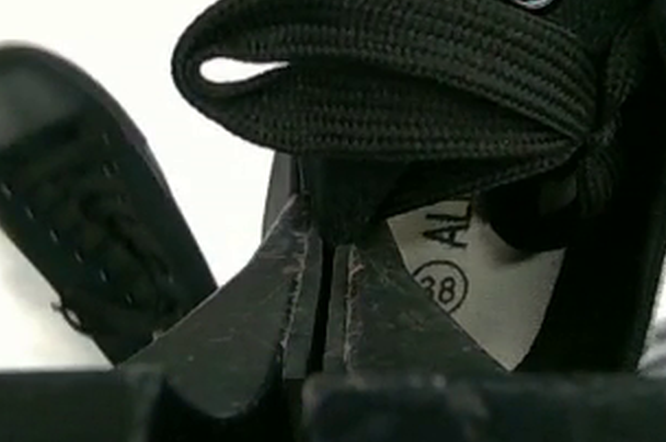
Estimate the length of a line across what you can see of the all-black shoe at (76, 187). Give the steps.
Physical size: about 8.3 cm
Opposite edges: (11, 237), (142, 138)
Size in pixels = sqrt((142 - 11)^2 + (237 - 138)^2) = 164 px
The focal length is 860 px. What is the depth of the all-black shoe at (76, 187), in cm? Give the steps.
Depth = focal length * physical size / size in pixels = 860 * 8.3 / 164 = 43.5 cm
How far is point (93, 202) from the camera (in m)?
0.432
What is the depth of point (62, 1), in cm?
49.5
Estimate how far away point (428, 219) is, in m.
0.135
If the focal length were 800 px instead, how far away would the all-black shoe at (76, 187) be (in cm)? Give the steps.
Depth = focal length * physical size / size in pixels = 800 * 8.3 / 164 = 40.5 cm
